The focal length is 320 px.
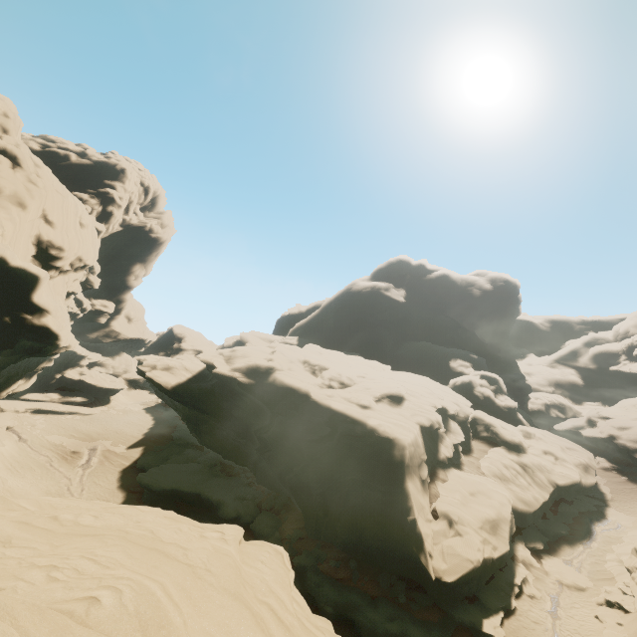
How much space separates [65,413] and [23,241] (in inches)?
1293

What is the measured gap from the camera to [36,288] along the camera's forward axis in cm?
2561

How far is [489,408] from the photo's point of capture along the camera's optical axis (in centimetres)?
4197

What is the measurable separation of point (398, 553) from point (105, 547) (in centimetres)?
1876

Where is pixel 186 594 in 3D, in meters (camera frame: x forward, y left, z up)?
(5.00, 2.07, -4.34)

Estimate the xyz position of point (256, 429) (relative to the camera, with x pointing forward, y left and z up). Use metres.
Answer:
(28.91, 5.65, -10.07)

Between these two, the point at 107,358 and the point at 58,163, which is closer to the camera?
the point at 58,163

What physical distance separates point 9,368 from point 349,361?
36988mm

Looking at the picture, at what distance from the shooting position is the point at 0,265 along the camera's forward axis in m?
25.1

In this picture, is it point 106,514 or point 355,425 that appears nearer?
point 106,514

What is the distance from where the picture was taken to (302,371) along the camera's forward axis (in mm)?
32812

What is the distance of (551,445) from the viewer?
34.0 meters

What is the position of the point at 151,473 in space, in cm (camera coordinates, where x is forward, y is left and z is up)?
(3416, 1788, -1660)

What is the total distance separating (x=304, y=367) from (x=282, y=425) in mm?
7648

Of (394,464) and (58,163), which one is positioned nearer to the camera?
(394,464)

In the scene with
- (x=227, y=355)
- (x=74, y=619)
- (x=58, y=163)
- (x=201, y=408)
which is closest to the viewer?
(x=74, y=619)

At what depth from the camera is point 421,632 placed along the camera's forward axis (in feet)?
53.4

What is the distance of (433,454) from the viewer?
26094 mm

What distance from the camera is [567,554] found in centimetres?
2409

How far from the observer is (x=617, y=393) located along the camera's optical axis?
214 feet

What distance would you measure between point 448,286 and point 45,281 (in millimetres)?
70912

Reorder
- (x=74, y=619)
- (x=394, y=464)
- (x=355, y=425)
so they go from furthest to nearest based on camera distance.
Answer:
(x=355, y=425)
(x=394, y=464)
(x=74, y=619)

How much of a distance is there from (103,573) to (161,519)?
439 cm
